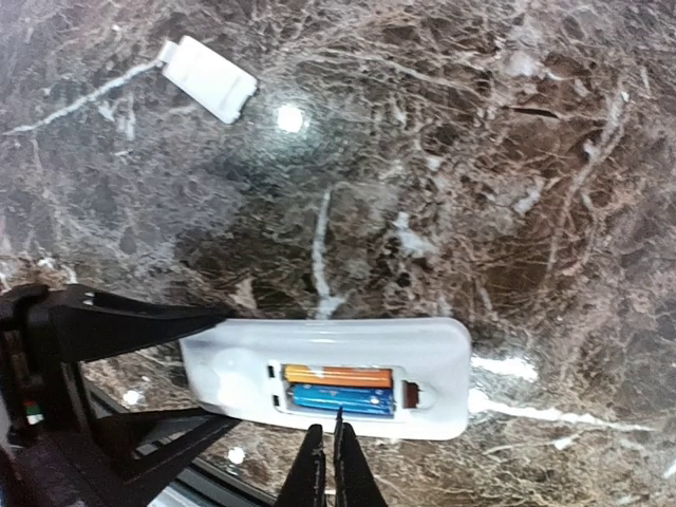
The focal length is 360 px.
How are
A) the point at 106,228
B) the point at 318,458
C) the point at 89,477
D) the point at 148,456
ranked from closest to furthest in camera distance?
the point at 318,458, the point at 89,477, the point at 148,456, the point at 106,228

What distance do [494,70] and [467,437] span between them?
0.151 meters

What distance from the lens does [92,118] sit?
186mm

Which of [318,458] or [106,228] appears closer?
[318,458]

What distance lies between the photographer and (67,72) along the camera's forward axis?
19.2 cm

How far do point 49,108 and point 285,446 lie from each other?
28.9 centimetres

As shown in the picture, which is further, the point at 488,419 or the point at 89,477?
the point at 488,419

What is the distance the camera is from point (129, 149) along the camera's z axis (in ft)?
0.579

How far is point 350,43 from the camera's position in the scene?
0.418 feet

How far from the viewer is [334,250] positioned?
0.475 feet

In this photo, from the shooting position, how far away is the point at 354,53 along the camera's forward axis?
0.128 meters

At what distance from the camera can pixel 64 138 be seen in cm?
20.0

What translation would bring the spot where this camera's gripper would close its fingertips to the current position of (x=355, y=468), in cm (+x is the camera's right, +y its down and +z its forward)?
(0.6, -0.6, -2.5)

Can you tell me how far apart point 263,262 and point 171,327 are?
4.9cm

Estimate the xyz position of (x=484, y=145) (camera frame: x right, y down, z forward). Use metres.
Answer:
(0.056, -0.039, 0.118)

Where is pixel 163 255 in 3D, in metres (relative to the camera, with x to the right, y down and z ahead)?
(-0.087, 0.000, 0.178)

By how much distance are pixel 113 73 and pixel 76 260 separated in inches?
5.06

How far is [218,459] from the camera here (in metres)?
0.195

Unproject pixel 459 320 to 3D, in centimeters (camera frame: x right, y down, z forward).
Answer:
(5.1, 2.5, 13.2)

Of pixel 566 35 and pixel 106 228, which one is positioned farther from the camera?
pixel 106 228

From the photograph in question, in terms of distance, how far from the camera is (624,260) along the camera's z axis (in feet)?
0.344

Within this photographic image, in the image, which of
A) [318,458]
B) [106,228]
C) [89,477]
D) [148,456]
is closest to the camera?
[318,458]

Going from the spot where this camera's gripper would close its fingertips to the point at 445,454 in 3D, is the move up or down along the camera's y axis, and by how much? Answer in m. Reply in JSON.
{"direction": "down", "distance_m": 0.040}

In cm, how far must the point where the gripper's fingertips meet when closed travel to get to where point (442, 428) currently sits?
5.3

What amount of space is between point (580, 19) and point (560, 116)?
1.70 inches

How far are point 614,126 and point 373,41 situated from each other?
0.098 metres

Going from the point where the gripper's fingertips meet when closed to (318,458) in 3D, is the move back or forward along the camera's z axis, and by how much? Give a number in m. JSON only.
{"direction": "back", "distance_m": 0.020}
